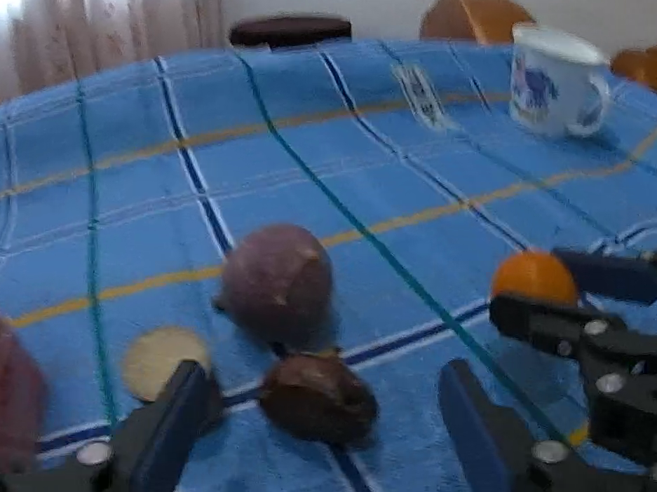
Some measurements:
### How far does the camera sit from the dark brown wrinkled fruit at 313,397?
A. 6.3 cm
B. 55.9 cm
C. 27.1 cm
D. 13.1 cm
D.

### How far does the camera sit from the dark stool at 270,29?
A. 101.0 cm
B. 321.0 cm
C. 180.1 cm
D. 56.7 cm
C.

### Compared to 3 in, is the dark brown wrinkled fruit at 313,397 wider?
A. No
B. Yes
A.

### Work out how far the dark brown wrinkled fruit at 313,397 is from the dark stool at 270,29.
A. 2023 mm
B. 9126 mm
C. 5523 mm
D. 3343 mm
A.

